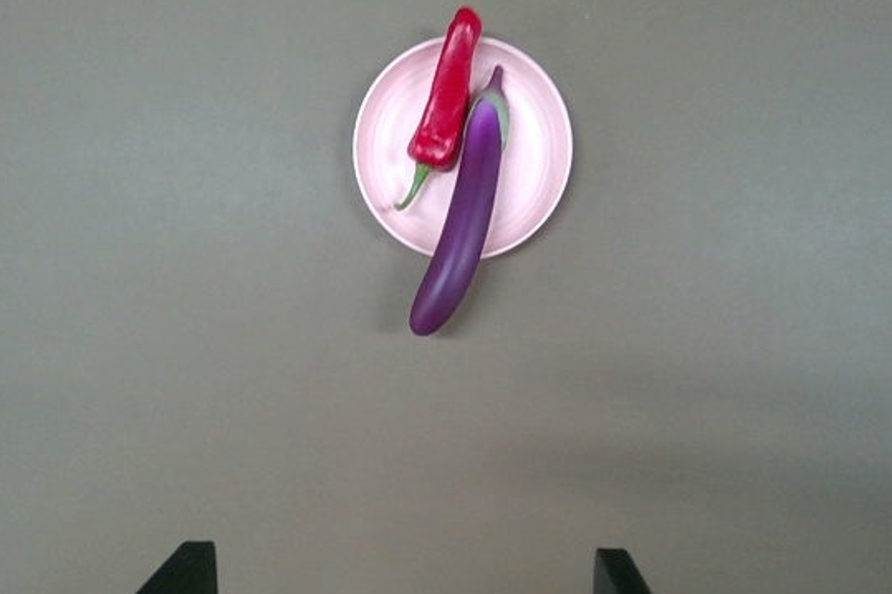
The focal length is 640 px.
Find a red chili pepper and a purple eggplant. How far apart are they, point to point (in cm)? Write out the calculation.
Red chili pepper: at (436, 141), depth ~ 57.0 cm
Purple eggplant: at (459, 252), depth ~ 55.5 cm
Difference across the image ~ 10.3 cm
Depth difference = 57.0 - 55.5 = 1.5 cm
Straight-line distance = sqrt(difference across the image**2 + depth difference**2) = sqrt(10.3**2 + 1.5**2) = 10.4 cm
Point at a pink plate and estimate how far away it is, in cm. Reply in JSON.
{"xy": [535, 166], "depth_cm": 59.6}
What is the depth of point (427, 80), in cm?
59.0
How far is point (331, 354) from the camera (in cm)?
63.1
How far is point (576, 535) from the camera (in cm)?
64.8
